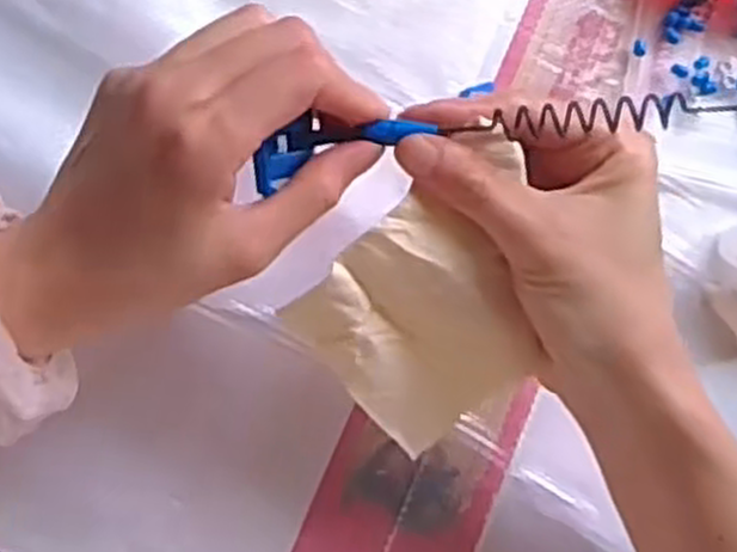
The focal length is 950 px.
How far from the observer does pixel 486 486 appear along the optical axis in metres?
0.436

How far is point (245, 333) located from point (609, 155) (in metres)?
0.166

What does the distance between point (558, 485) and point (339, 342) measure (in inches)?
6.04

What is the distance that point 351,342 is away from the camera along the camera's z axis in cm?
34.9

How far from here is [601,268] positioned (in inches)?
13.23

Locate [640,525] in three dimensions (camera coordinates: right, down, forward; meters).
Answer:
(0.104, 0.096, 0.392)

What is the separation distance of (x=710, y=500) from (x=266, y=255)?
0.607ft

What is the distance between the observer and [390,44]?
431 mm

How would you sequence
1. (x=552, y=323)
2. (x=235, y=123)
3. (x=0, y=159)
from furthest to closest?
(x=0, y=159) > (x=552, y=323) > (x=235, y=123)

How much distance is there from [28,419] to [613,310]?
205mm

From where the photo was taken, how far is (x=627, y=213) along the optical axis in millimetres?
343

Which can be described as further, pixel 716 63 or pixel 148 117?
pixel 716 63

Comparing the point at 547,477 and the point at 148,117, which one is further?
the point at 547,477

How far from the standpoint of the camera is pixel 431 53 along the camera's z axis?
1.424ft

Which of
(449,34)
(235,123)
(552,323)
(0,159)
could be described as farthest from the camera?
(449,34)

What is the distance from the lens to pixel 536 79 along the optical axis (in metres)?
0.448

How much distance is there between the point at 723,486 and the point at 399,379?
0.398 feet

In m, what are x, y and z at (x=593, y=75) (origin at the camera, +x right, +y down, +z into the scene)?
(0.104, -0.094, 0.453)

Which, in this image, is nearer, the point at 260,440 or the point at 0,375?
the point at 0,375

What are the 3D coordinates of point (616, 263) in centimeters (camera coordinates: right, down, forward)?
(8.4, -0.5, 33.9)

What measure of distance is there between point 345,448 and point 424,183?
5.61 inches

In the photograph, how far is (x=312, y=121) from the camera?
1.125 feet

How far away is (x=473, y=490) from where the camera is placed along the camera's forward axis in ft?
1.427
